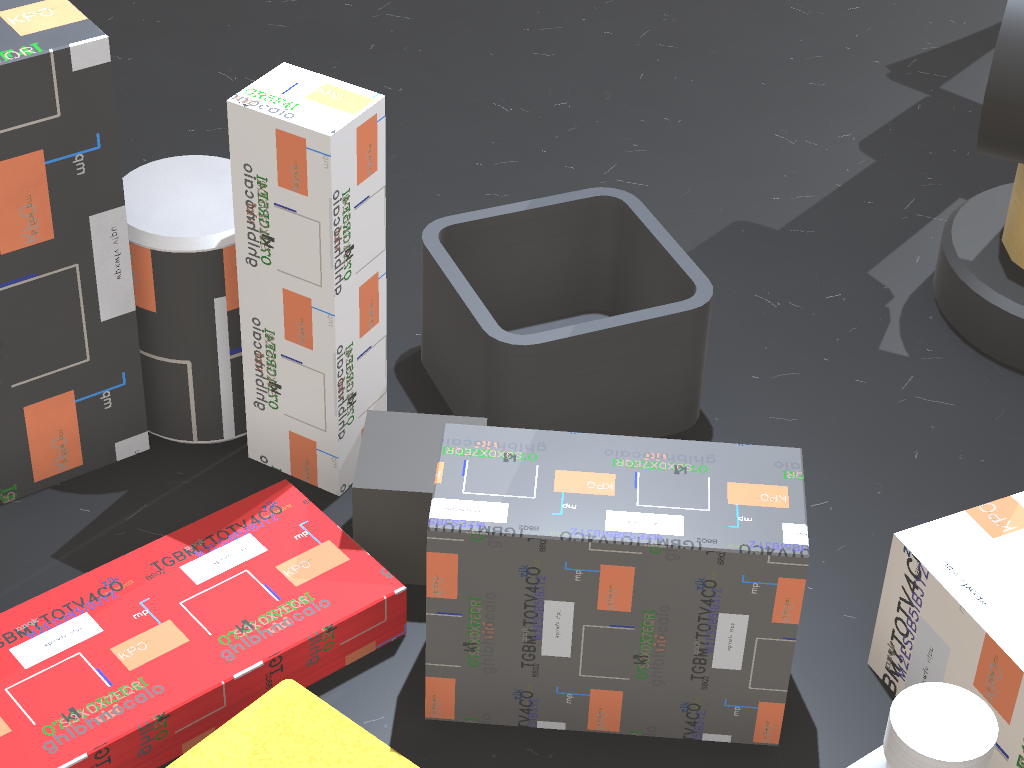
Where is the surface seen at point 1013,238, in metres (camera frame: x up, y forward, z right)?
(0.070, 0.958, 0.243)

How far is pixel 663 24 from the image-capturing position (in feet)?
4.01

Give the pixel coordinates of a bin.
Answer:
(559, 287)

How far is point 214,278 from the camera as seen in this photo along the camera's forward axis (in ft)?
2.71

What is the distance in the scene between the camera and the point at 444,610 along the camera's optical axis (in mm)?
720

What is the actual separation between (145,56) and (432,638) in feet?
1.83

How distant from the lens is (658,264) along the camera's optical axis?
0.91 m

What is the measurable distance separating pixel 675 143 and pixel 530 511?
1.472 ft

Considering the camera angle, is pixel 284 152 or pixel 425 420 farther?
pixel 425 420

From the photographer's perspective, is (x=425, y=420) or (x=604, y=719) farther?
(x=425, y=420)

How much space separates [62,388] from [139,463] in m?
0.06

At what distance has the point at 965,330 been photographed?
960mm

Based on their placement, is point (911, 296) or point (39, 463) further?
point (911, 296)

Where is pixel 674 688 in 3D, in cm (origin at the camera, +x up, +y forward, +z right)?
(-11.3, 73.6, 6.0)

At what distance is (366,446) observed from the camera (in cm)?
80.7

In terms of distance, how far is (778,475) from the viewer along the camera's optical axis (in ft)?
2.38

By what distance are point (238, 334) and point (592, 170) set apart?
298mm

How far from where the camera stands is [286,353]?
82.7cm
